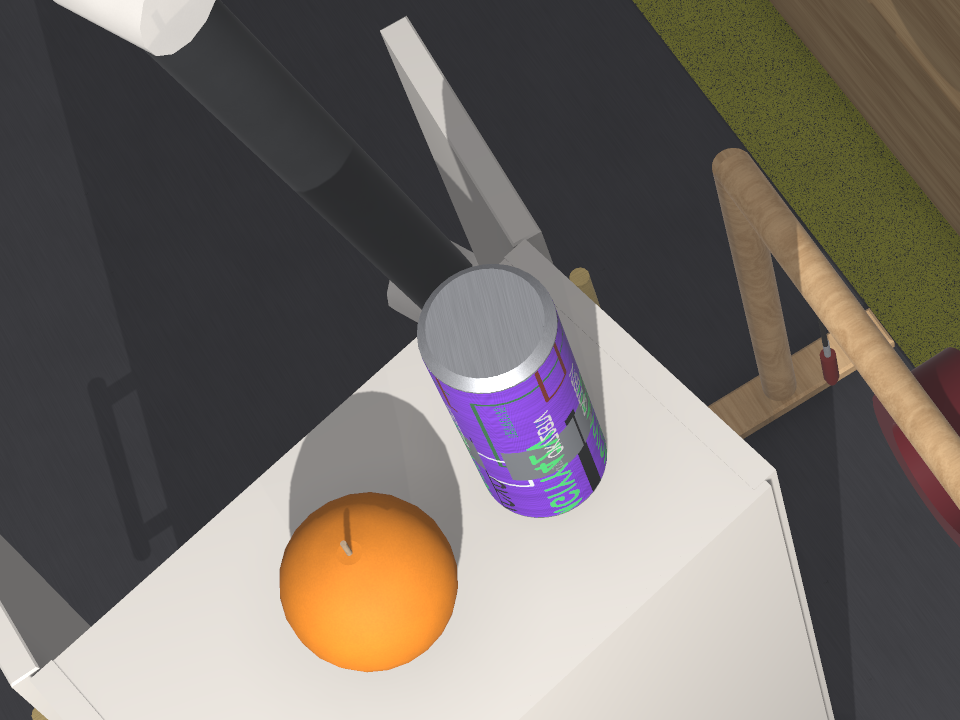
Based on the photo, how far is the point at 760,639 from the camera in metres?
1.190

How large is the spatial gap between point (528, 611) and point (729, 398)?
701mm

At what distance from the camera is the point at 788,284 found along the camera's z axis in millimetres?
1786

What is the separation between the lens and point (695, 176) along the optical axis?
183.5 centimetres

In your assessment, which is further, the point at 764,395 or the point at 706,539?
the point at 764,395

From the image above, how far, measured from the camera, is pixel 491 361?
0.965 meters

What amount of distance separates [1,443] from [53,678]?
77.9cm

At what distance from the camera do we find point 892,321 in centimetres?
278.2

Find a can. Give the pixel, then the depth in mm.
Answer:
(513, 389), 966 mm

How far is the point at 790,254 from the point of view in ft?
4.706

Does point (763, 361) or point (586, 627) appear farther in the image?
point (763, 361)

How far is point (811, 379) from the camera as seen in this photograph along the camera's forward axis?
174.1 centimetres

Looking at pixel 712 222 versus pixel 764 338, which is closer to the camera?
pixel 764 338

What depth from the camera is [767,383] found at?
5.633ft

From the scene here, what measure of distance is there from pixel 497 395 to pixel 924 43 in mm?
1647

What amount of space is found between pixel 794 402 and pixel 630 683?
2.150 ft

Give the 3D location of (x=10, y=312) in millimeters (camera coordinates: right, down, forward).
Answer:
(-338, -34, 1895)

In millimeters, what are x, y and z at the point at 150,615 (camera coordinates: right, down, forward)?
(-137, 106, 1096)
